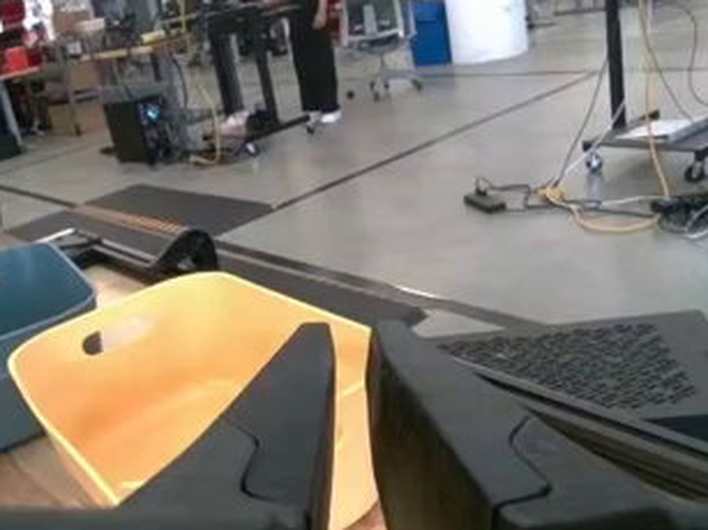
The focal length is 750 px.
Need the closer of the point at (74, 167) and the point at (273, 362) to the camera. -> point at (273, 362)
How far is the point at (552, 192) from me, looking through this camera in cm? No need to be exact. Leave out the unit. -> 324
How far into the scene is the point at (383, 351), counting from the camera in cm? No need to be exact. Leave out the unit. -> 9
